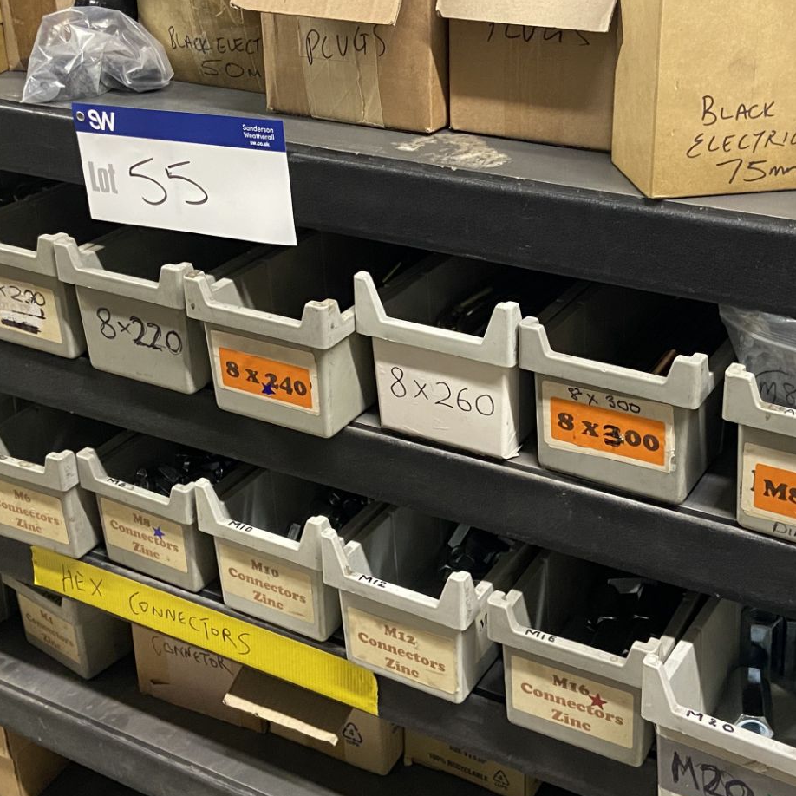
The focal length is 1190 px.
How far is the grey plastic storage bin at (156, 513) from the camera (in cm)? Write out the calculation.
Opposite edges: (78, 466), (236, 466)
Actual size: about 17.1 cm
Size in the image = 236 - 78 = 158 px
Distance from the camera = focal length * actual size / size in the image = 1190 * 17.1 / 158 = 128.8 cm
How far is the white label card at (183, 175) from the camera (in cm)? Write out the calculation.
Opposite edges: (81, 166), (289, 183)
Actual size: about 19.0 cm
Size in the image = sqrt((289 - 81)^2 + (183 - 166)^2) = 209 px
Distance from the camera = focal length * actual size / size in the image = 1190 * 19.0 / 209 = 108.2 cm
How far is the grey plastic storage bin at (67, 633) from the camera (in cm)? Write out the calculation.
Opposite edges: (3, 580), (131, 645)
Actual size: about 18.6 cm
Size in the image = sqrt((131 - 3)^2 + (645 - 580)^2) = 144 px
Distance from the camera = focal length * actual size / size in the image = 1190 * 18.6 / 144 = 153.7 cm
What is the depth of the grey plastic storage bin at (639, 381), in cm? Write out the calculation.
Opposite edges: (625, 289), (625, 492)
Actual size: about 16.4 cm
Size in the image = 492 - 289 = 203 px
Distance from the camera = focal length * actual size / size in the image = 1190 * 16.4 / 203 = 96.1 cm
